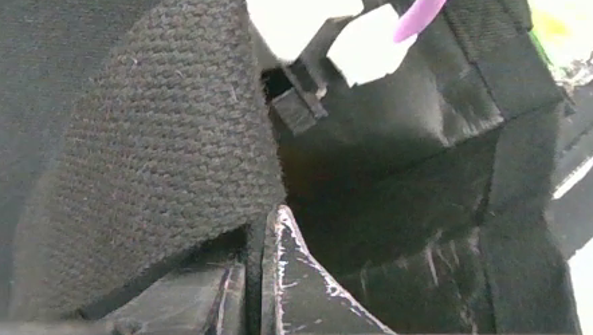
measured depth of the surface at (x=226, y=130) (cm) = 9.9
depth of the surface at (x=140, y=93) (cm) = 10.5
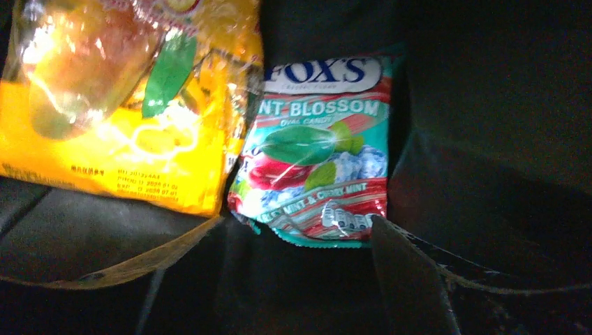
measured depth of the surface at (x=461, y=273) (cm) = 7.6
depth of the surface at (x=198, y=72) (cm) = 17.3
